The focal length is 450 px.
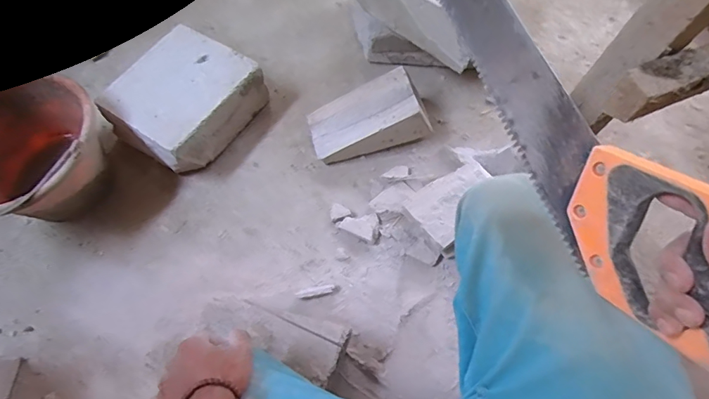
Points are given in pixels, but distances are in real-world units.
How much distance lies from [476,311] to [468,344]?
0.03m

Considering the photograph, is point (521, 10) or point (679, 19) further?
point (521, 10)

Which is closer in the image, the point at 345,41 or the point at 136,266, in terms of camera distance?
the point at 136,266

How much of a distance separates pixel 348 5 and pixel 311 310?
664mm

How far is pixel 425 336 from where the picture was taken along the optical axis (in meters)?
0.69

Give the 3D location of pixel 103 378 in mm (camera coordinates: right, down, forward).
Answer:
(-379, 272, 684)

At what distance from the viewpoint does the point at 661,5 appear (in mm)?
449

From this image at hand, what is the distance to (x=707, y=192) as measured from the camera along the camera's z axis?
0.30 metres

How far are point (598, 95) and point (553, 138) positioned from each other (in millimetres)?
209

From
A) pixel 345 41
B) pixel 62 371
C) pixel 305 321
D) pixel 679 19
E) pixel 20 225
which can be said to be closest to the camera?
pixel 679 19

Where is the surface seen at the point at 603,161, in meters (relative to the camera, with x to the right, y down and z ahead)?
(0.193, -0.030, 0.351)

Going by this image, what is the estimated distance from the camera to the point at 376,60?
0.92 metres

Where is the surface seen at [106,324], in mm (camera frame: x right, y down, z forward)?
(-396, 199, 722)

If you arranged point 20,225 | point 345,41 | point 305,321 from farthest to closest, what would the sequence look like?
point 345,41, point 20,225, point 305,321

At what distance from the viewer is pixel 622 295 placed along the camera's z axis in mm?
350

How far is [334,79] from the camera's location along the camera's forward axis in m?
0.92

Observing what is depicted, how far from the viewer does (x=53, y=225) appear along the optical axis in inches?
31.41

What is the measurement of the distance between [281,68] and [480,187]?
612mm

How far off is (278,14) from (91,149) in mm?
510

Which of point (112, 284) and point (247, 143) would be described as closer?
point (112, 284)

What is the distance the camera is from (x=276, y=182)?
0.82 metres

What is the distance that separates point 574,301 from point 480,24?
0.28 meters

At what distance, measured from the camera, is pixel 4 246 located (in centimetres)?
79.1
